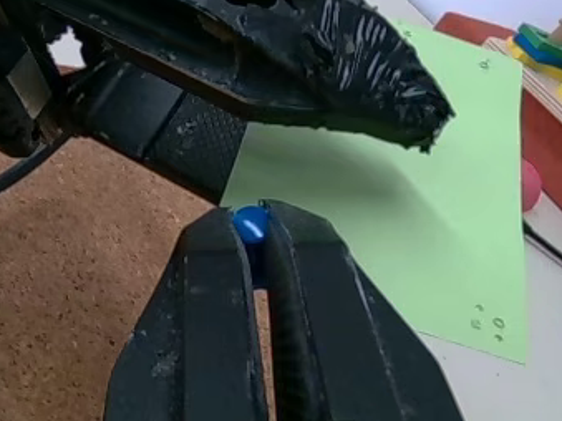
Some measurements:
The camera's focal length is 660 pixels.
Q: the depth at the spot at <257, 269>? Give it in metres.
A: 0.096 m
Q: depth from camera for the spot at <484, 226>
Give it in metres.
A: 0.125 m
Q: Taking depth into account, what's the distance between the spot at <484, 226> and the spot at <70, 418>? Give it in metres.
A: 0.130 m
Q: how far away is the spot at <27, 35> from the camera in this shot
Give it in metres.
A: 0.112 m
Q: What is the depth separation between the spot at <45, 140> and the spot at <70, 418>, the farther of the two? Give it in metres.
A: 0.047 m
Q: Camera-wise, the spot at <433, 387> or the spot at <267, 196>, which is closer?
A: the spot at <433, 387>
